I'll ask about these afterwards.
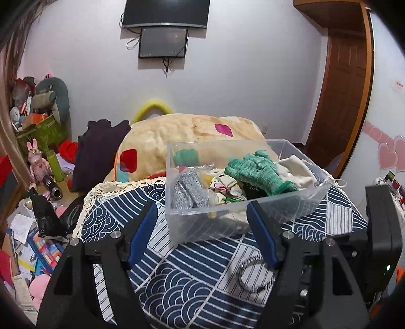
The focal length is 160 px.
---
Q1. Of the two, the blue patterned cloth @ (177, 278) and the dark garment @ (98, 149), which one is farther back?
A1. the dark garment

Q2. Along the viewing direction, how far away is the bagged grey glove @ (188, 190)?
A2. 17.8 centimetres

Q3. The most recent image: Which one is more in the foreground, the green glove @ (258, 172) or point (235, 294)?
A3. point (235, 294)

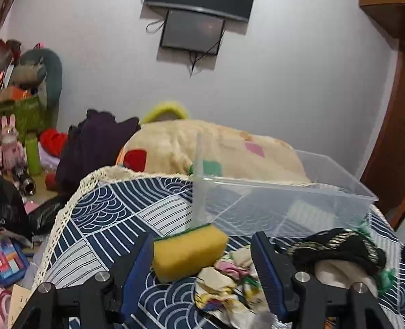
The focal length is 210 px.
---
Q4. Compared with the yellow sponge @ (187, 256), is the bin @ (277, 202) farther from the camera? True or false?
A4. true

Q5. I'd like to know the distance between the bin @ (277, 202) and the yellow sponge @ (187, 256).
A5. 10.8 centimetres

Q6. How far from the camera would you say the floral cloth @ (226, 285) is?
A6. 15.2 centimetres

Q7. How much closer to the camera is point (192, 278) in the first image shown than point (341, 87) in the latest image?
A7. 135.2 centimetres

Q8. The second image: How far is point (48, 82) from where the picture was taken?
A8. 109.3 centimetres

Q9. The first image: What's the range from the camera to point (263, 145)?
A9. 30.5 centimetres

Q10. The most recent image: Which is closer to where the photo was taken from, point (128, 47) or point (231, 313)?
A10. point (231, 313)

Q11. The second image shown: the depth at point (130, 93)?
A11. 138.9 centimetres

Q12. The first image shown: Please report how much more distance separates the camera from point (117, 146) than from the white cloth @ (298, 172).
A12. 35.4 centimetres

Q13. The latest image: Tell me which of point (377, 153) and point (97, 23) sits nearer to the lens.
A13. point (97, 23)

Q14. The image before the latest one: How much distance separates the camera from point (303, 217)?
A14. 21.4 centimetres

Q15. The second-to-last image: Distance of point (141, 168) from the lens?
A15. 51.8 centimetres

